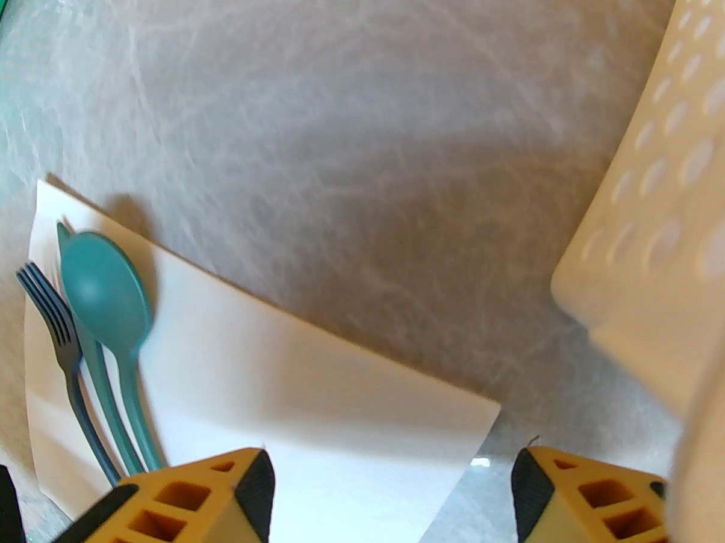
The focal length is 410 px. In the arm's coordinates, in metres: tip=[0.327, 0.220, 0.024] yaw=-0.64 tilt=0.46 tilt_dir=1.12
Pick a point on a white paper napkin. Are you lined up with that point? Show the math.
White paper napkin: pixel (370, 443)
Spot straight below the gripper: (399, 423)
Gap right in the picture ≈ -0.008 m
Gap up in the picture ≈ -0.007 m
Picture right, in the arm's axes = (cos(yaw), sin(yaw)) = (cos(-0.64), sin(-0.64)) = (0.802, -0.597)
Picture up, in the arm's axes = (-sin(yaw), cos(yaw)) = (0.597, 0.802)
Move = gap right × picture right + gap up × picture up = -0.008 × (0.802, -0.597) + (-0.007) × (0.597, 0.802) = (-0.011, -0.001) m
Goal = tip + move = (0.327, 0.220) + (-0.011, -0.001) = (0.316, 0.219) m
Distance to move = √((-0.011)² + (-0.001)²) = 0.011 m
Lined up (within 0.02 m)? 0.011 < 0.02, so yes
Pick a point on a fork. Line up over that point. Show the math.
Fork: pixel (56, 315)
Spot straight below the gripper: (399, 423)
Gap right in the picture ≈ -0.138 m
Gap up in the picture ≈ 0.026 m
Picture right, in the arm's axes = (cos(yaw), sin(yaw)) = (cos(-0.64), sin(-0.64)) = (0.802, -0.597)
Picture up, in the arm's axes = (-sin(yaw), cos(yaw)) = (0.597, 0.802)
Move = gap right × picture right + gap up × picture up = -0.138 × (0.802, -0.597) + 0.026 × (0.597, 0.802) = (-0.095, 0.103) m
Goal = tip + move = (0.327, 0.220) + (-0.095, 0.103) = (0.232, 0.323) m
Distance to move = √((-0.095)² + 0.103²) = 0.140 m
Lined up to begin with (within 0.02 m)? 0.140 ≥ 0.02, so no
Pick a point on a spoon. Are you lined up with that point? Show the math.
Spoon: pixel (107, 300)
Spot straight below the gripper: (399, 423)
Gap right in the picture ≈ -0.098 m
Gap up in the picture ≈ 0.034 m
Picture right, in the arm's axes = (cos(yaw), sin(yaw)) = (cos(-0.64), sin(-0.64)) = (0.802, -0.597)
Picture up, in the arm's axes = (-sin(yaw), cos(yaw)) = (0.597, 0.802)
Move = gap right × picture right + gap up × picture up = -0.098 × (0.802, -0.597) + 0.034 × (0.597, 0.802) = (-0.058, 0.086) m
Goal = tip + move = (0.327, 0.220) + (-0.058, 0.086) = (0.269, 0.306) m
Distance to move = √((-0.058)² + 0.086²) = 0.104 m
Lined up (within 0.02 m)? 0.104 ≥ 0.02, so no
